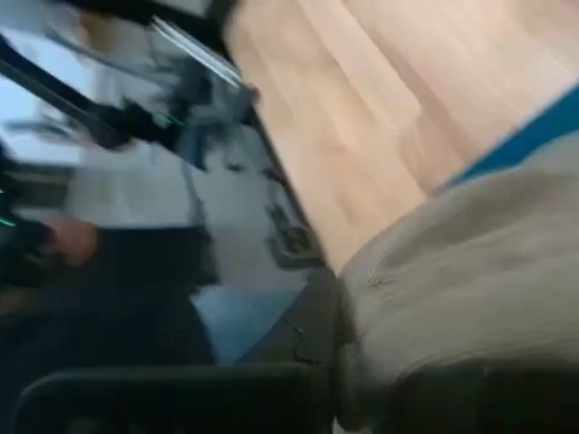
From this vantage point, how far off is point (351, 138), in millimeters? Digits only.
426
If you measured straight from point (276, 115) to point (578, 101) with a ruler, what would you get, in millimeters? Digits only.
386
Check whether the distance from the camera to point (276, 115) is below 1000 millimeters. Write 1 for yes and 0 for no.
1
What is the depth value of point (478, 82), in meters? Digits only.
0.309
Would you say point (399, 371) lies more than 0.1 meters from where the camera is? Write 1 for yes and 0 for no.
0
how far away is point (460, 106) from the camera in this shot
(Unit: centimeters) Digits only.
32.1
